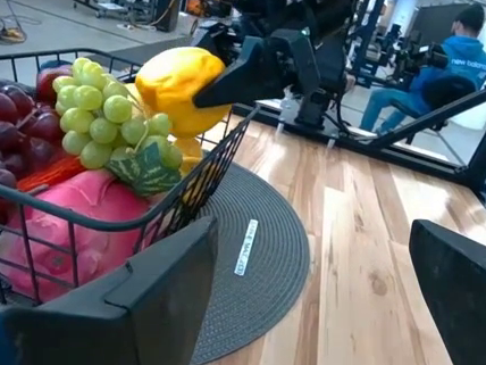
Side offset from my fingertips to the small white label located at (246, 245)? Left 0.056 m
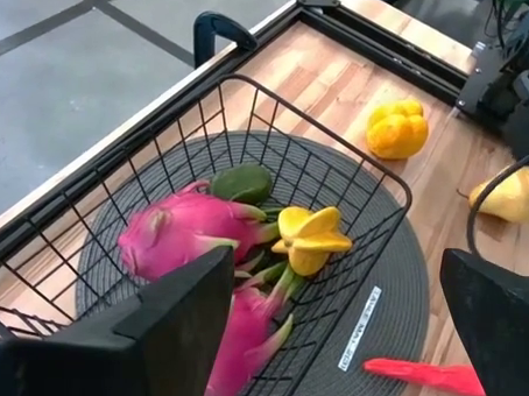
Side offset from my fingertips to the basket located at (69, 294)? Left 0.243 m
